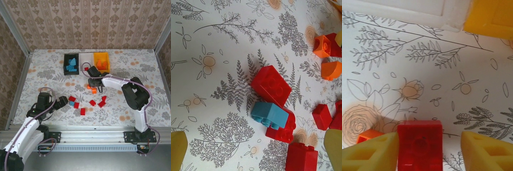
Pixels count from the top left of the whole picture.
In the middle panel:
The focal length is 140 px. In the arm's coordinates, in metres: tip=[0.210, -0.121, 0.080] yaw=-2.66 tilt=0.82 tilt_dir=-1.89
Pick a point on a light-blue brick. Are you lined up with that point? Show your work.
Light-blue brick: at (269, 114)
Where the gripper would land, going straight down: (215, 122)
Error right in the picture: about 0.049 m
Error up in the picture: about 0.007 m
Picture right, in the arm's axes = (cos(yaw), sin(yaw)) = (cos(-2.66), sin(-2.66)) = (-0.886, -0.463)
Picture up, in the arm's axes = (-sin(yaw), cos(yaw)) = (0.463, -0.886)
Move = error right * picture right + error up * picture up = 0.049 * (-0.886, -0.463) + 0.007 * (0.463, -0.886) = (-0.040, -0.029) m
Goal = tip + move = (0.210, -0.121) + (-0.040, -0.029) = (0.170, -0.150) m
Length of the move = sqrt((-0.040)^2 + (-0.029)^2) = 0.049 m
Lined up (within 0.02 m)? 0.049 >= 0.02, so no
